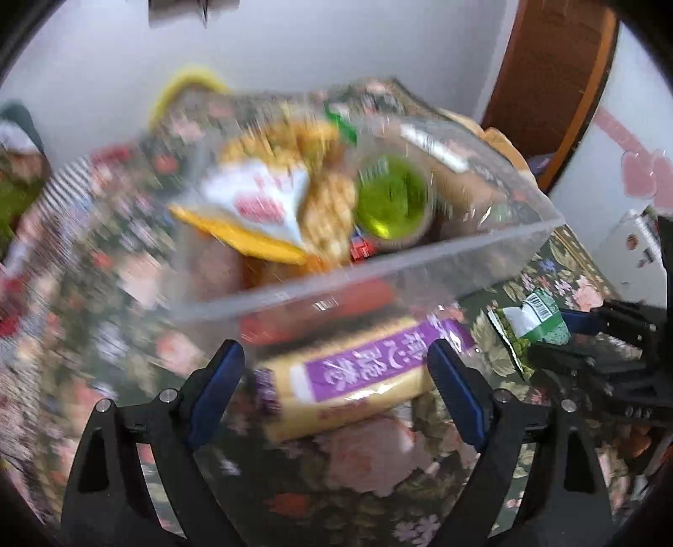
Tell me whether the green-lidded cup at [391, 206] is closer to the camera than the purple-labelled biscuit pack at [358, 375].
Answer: No
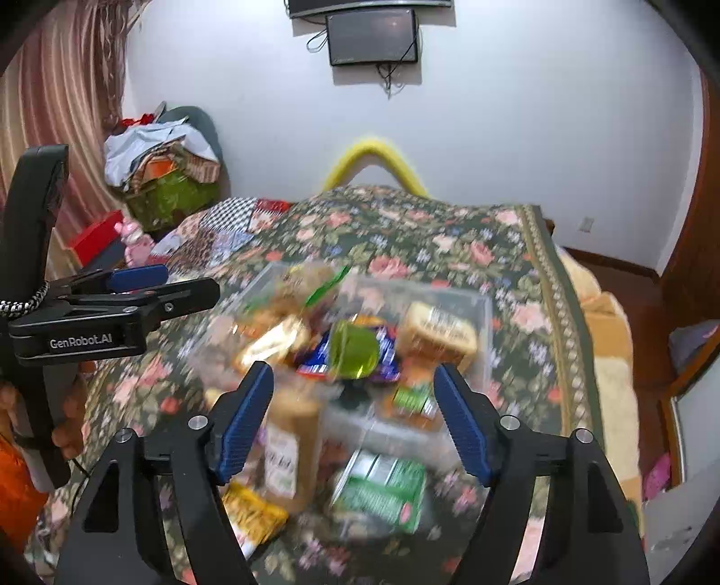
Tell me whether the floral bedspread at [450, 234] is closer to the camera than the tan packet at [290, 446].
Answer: No
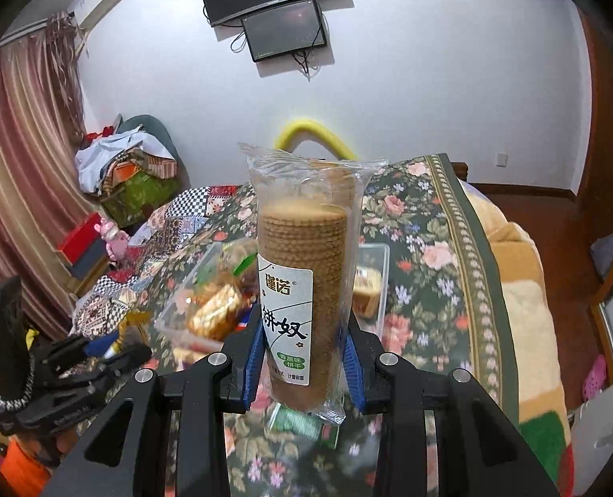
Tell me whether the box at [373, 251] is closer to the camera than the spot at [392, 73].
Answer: Yes
